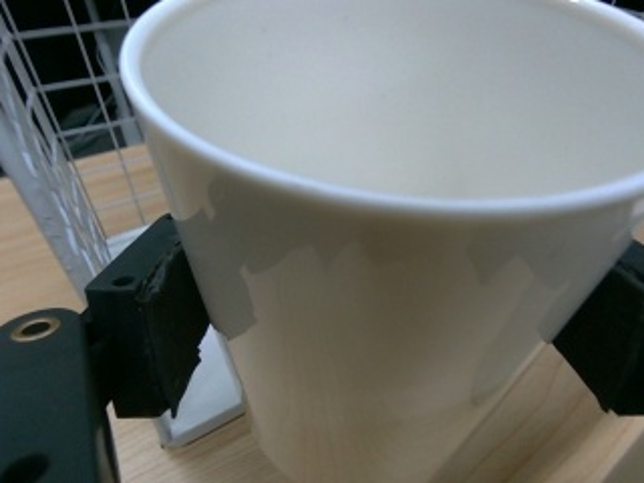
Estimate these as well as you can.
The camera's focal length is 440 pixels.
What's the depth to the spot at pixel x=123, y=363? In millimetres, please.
Roughly 69 millimetres.
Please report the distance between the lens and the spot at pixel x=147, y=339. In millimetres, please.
Roughly 67 millimetres.
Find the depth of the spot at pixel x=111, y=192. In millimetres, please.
Roughly 355 millimetres.
